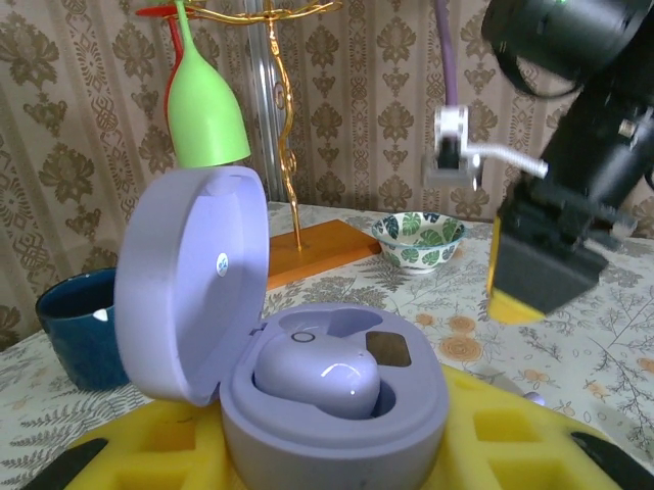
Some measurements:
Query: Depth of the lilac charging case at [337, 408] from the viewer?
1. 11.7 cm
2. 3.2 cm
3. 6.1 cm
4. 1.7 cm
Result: 3. 6.1 cm
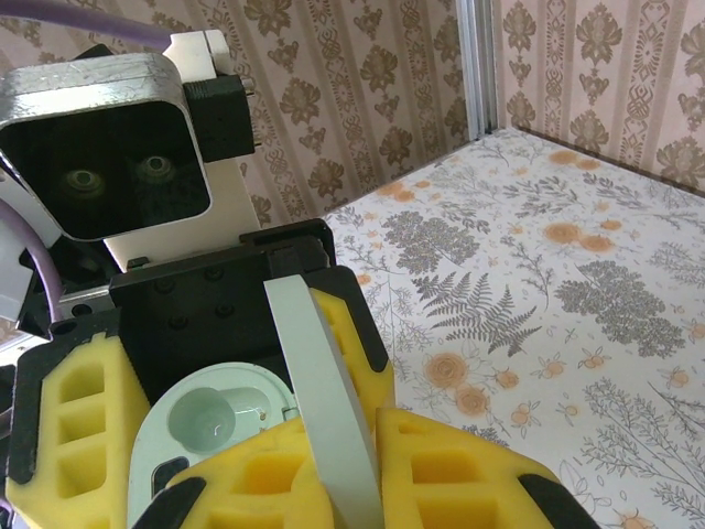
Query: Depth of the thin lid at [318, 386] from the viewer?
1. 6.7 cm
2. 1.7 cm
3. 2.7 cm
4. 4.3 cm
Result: 1. 6.7 cm
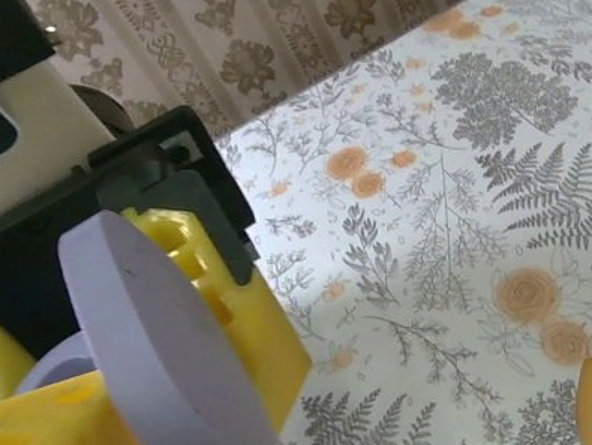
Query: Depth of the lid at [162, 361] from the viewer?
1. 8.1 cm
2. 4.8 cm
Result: 1. 8.1 cm
